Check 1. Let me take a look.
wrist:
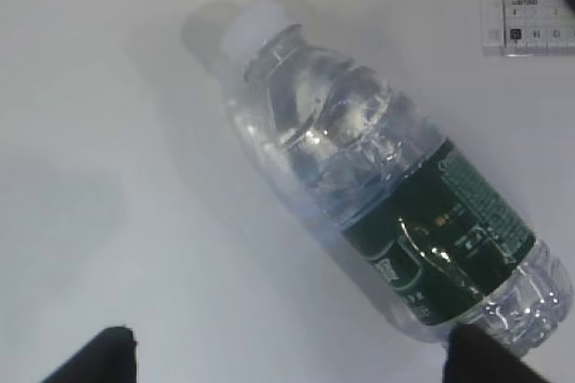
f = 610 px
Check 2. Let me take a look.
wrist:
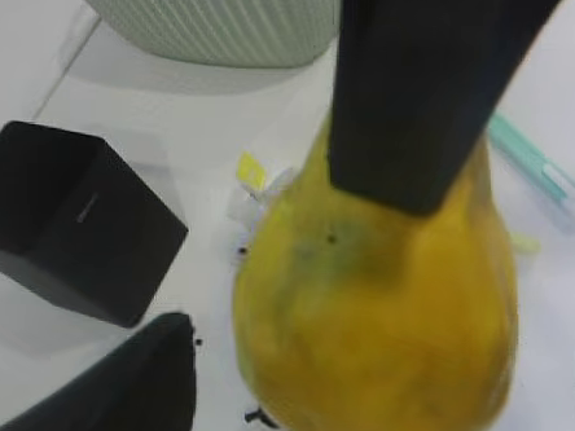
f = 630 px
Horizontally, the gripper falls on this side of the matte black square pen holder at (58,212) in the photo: right
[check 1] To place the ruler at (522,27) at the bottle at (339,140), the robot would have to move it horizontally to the left in the image.
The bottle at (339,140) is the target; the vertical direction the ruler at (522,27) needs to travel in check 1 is down.
